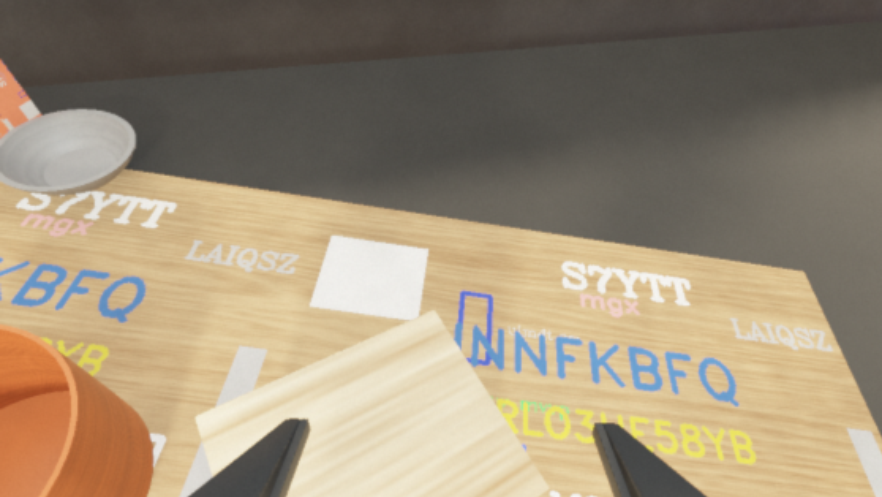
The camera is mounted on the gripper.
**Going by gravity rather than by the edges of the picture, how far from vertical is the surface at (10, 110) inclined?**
~1 degree.

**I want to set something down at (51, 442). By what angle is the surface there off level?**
~0 degrees.

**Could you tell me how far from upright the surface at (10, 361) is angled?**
~1 degree.

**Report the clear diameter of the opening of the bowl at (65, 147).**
~0.074 m.

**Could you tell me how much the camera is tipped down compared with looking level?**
~50 degrees.

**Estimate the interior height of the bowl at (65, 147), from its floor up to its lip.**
~0.018 m.

